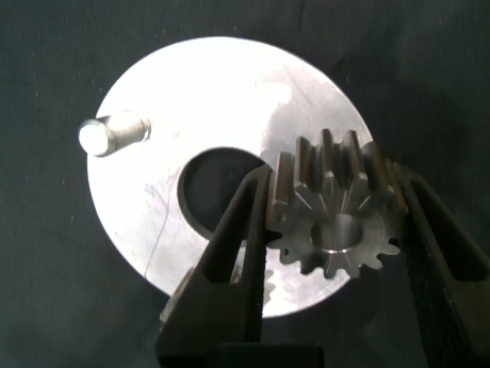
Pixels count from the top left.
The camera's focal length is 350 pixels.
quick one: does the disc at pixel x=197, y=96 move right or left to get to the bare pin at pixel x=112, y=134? Left.
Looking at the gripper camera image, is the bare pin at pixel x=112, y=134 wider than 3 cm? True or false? False.
